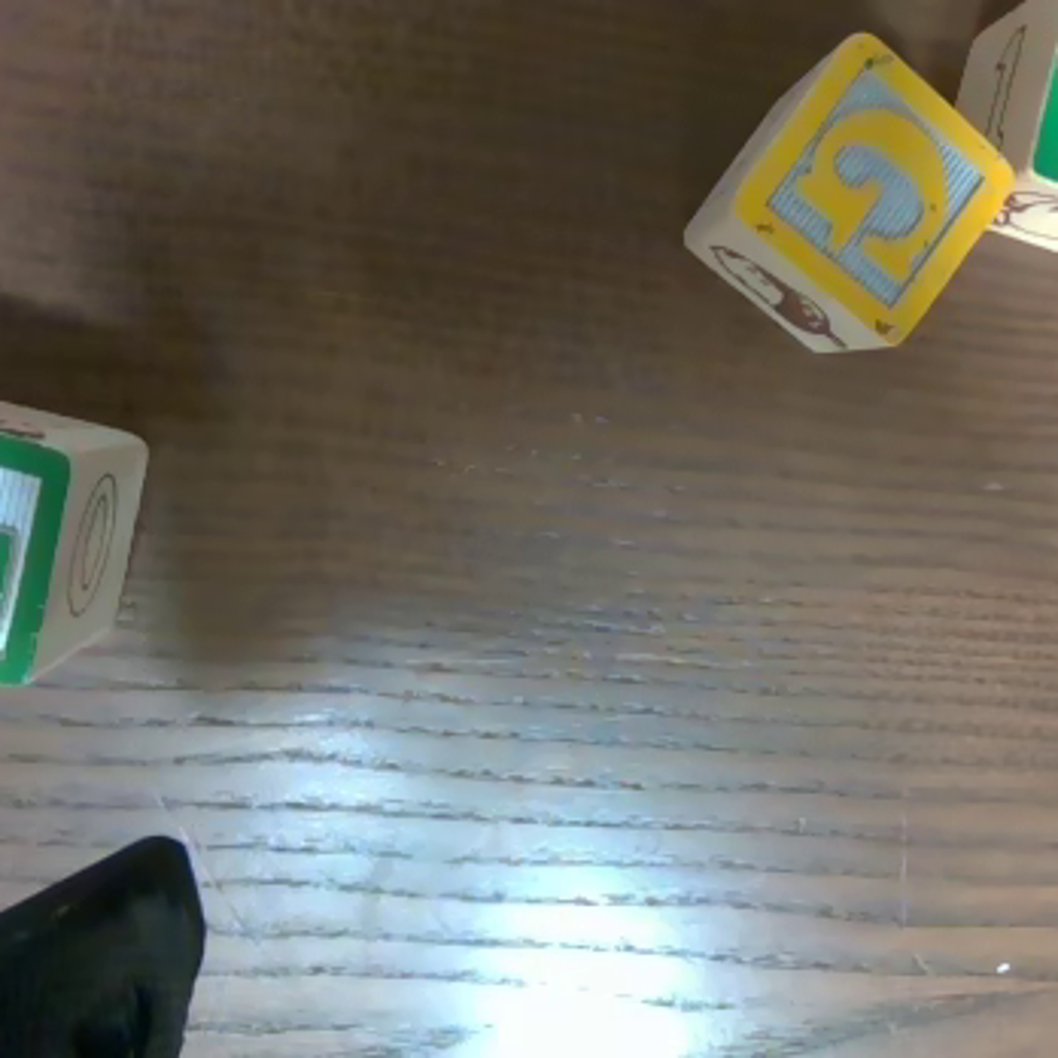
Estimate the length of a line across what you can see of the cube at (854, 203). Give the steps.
True span ≈ 3.2 cm
Opposite edges: (760, 128), (948, 278)
Apparent span = √((948 − 760)² + (278 − 128)²) = 241 px
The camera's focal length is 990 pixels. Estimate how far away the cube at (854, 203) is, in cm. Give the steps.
Depth = focal length × true span ÷ apparent span = 990 × 3.2 ÷ 241 = 13.1 cm
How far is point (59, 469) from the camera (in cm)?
11.5
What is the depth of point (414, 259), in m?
0.149
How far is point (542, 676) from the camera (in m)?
0.163
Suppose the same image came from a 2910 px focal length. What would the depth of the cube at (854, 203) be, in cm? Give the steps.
Depth = focal length × true span ÷ apparent span = 2910 × 3.2 ÷ 241 = 38.6 cm
